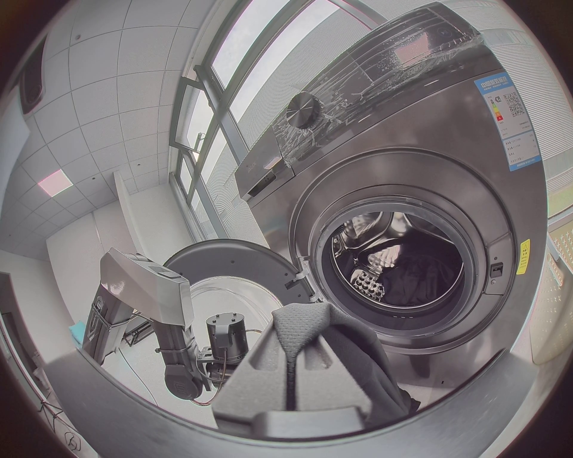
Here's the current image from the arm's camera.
1. How far off is the spot at pixel (407,287) from whoever took this picture?
From the viewpoint of this photo, the spot at pixel (407,287) is 33.4 cm away.
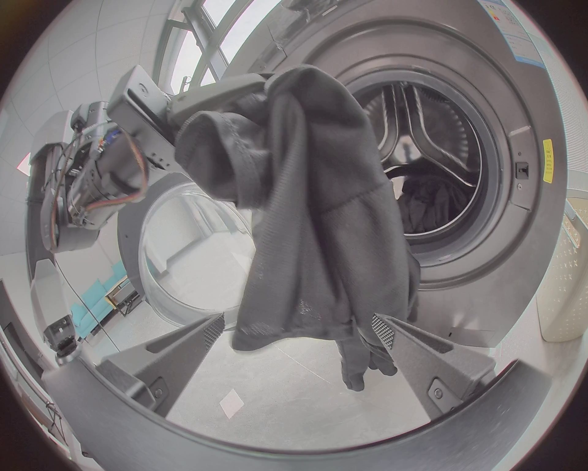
2. How far off is the spot at pixel (418,304) from whoever took this picture?
From the viewpoint of this photo, the spot at pixel (418,304) is 28.9 cm away.
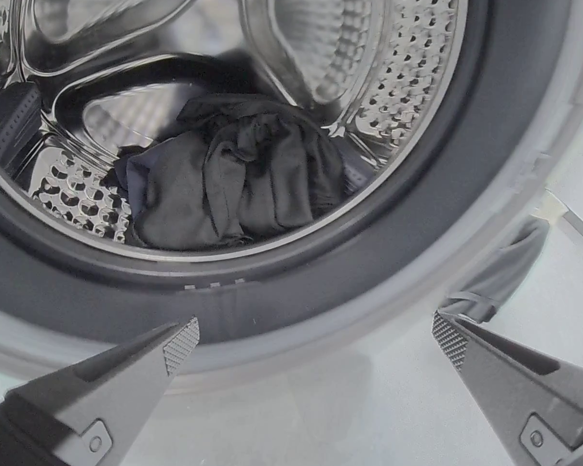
3. How far off is the spot at pixel (231,100) from whoever took this picture?
From the viewpoint of this photo, the spot at pixel (231,100) is 20.5 cm away.
